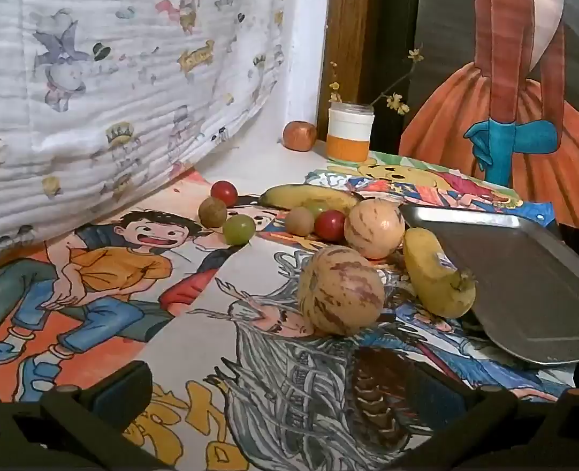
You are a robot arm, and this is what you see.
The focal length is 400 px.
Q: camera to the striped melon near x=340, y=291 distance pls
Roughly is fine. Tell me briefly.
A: The striped melon near x=340, y=291 sits about 213mm away.
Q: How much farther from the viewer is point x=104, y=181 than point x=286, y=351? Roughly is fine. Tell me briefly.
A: Looks like 87mm.
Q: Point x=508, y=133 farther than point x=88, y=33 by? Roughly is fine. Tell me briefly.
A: Point x=508, y=133 sits 638mm further back.
